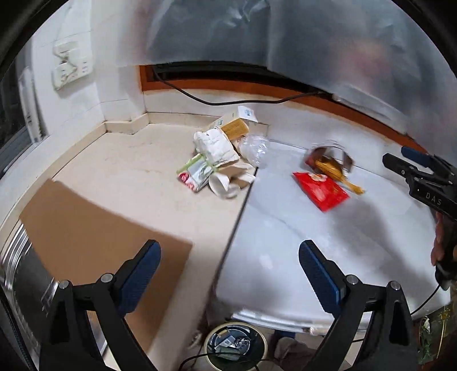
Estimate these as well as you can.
**Question:** right or left: where does the green packet have to go to get to the red snack bag at (324, 192)?
**Answer:** right

**Question:** In the robot's view, is the green packet narrower than 0.04 m? (Y/N)
**Answer:** N

